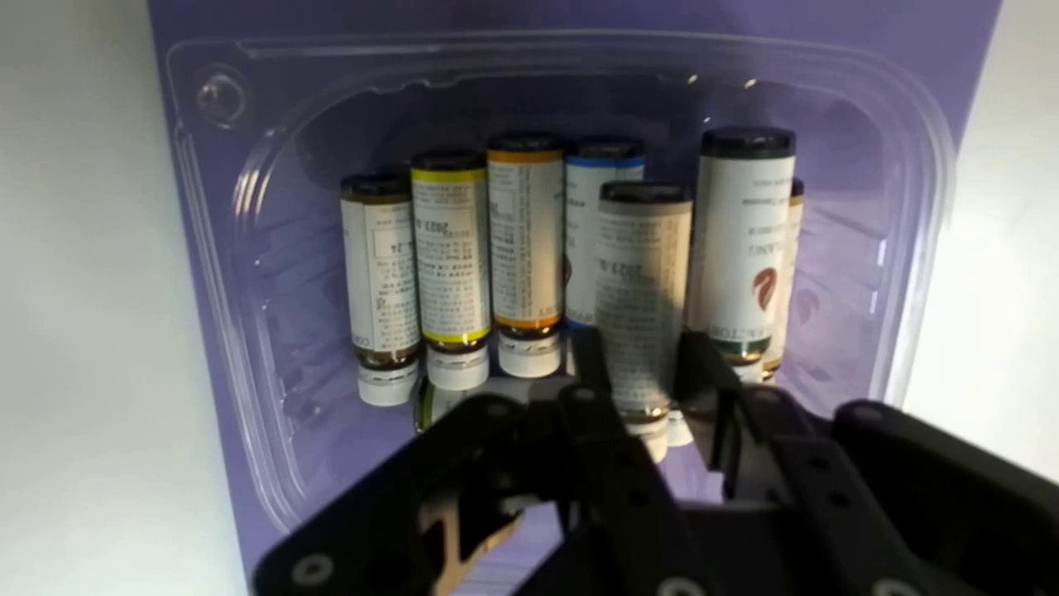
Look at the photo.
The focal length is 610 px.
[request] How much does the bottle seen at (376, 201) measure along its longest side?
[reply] Roughly 3.1 inches
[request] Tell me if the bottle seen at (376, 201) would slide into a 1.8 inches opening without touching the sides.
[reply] Yes
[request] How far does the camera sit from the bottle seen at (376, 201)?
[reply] Roughly 7.4 inches
